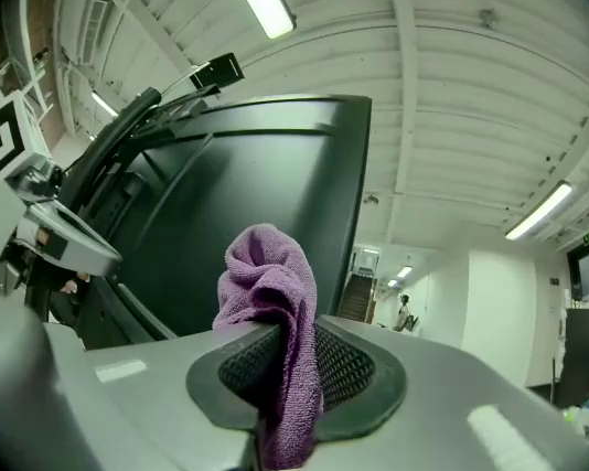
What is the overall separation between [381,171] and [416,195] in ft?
2.005

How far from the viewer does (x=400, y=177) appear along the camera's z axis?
5.359 feet

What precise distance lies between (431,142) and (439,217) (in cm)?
140.6

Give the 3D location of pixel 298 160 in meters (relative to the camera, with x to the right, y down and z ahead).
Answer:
(0.005, -0.101, 0.212)

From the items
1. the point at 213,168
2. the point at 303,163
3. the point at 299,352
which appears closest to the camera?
the point at 299,352

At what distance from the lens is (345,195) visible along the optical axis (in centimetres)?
19.5

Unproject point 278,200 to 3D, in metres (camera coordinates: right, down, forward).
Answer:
(-0.018, -0.040, 0.187)

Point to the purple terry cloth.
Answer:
[275,275]

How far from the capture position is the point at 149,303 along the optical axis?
0.519ft

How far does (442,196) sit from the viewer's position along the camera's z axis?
1.805 m

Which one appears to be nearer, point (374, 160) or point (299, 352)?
point (299, 352)

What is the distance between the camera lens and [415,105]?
917mm

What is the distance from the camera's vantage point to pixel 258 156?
9.07 inches

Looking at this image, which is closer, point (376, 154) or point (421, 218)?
point (376, 154)

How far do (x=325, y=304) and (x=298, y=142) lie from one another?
0.221 meters

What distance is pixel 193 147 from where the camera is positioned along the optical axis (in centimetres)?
29.2

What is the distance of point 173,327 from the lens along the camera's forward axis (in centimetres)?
14.4

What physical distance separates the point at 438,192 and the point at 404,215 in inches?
26.44
